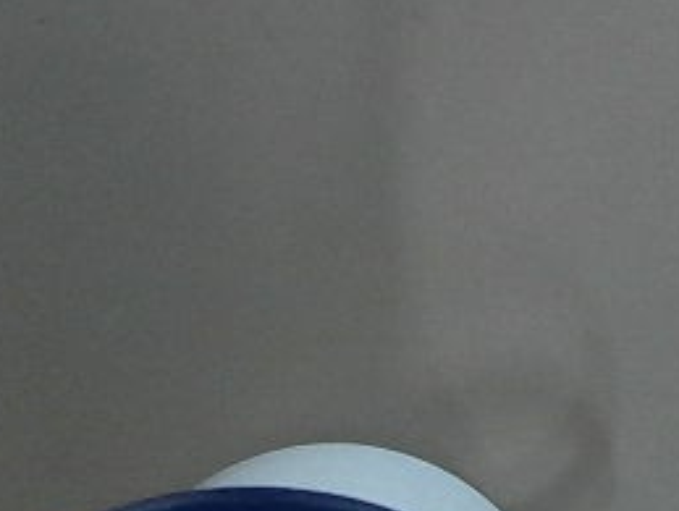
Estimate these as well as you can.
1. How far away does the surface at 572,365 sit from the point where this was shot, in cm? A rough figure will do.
I'd say 26 cm.
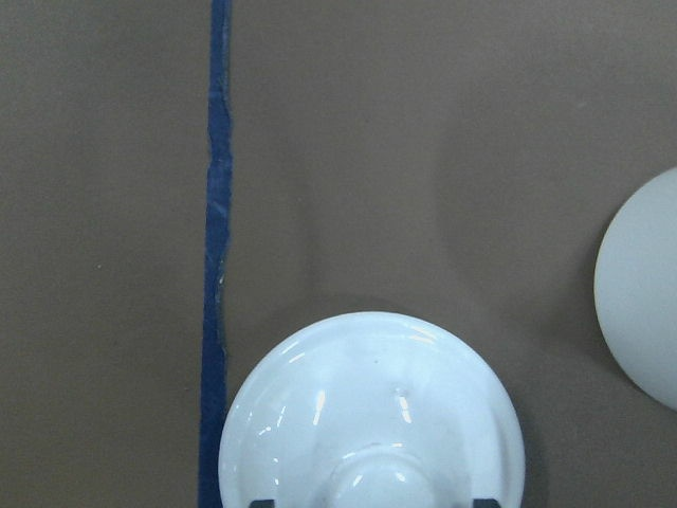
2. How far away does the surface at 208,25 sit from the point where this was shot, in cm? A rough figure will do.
I'd say 19 cm.
